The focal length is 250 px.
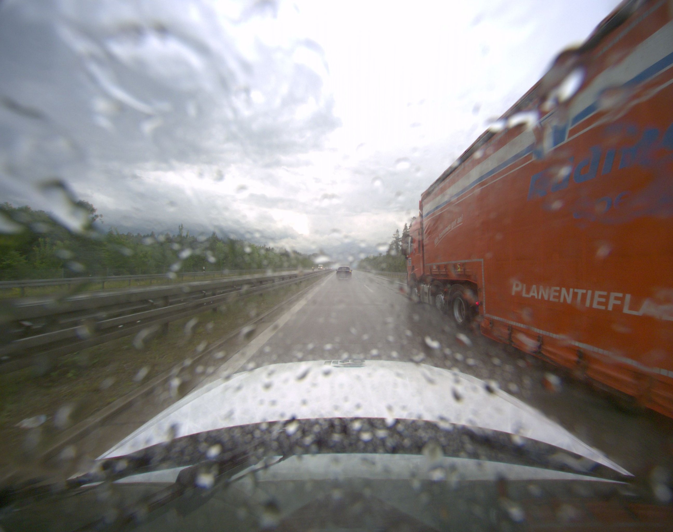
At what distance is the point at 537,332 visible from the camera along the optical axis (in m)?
3.62

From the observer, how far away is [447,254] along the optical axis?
672cm

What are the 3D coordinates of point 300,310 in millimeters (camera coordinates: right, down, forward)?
(-1414, 1581, 8709)

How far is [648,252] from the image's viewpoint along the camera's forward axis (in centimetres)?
232

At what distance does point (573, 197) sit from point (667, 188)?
874mm

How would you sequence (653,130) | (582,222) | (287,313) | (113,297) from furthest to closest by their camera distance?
(287,313) > (113,297) > (582,222) > (653,130)

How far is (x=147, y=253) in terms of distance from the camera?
24.2 metres

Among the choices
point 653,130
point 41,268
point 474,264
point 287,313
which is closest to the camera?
point 653,130

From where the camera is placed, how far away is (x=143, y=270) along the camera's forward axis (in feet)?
78.0

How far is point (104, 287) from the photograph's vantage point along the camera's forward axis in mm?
17648

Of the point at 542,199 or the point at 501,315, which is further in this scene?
the point at 501,315

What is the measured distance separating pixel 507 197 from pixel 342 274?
74.9 feet

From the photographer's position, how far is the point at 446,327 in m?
6.12

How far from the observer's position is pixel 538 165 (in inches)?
139

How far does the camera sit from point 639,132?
2406mm

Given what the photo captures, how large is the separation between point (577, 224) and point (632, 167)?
0.74 metres

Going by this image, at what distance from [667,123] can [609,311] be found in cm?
177

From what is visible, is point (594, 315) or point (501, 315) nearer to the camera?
point (594, 315)

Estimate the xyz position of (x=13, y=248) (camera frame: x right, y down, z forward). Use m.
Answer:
(-19.09, -0.89, 14.69)

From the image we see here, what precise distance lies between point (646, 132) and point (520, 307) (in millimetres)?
2471

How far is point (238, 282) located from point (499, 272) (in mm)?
7540

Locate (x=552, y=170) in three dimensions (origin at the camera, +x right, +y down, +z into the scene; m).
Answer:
(2.82, -1.24, 3.35)
